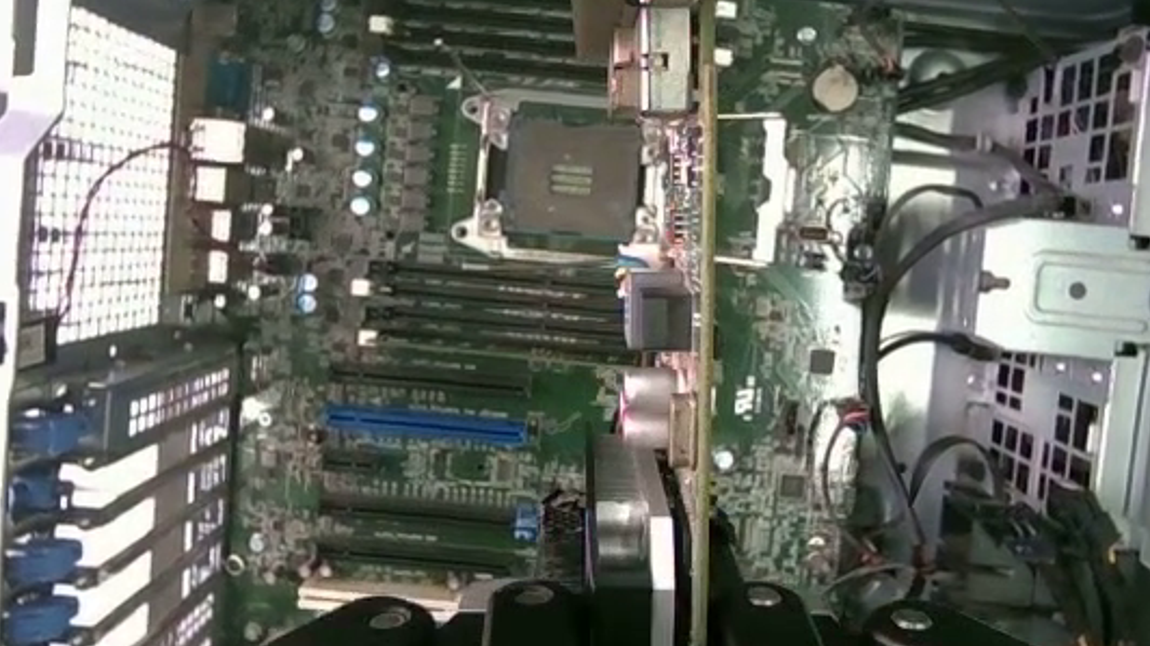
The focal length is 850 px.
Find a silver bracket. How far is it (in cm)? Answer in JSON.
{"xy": [1068, 292], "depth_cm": 30.5}
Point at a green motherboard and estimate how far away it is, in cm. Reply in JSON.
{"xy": [439, 351], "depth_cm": 38.5}
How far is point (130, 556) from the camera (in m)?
0.304
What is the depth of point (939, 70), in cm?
39.5
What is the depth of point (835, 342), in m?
0.385
